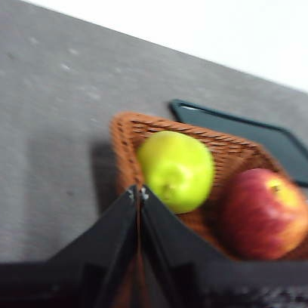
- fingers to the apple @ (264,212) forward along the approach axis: 11.3 cm
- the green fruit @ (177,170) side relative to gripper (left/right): right
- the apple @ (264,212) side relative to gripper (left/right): right
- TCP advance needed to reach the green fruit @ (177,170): 11.9 cm
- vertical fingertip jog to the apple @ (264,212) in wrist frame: down: 8.4 cm
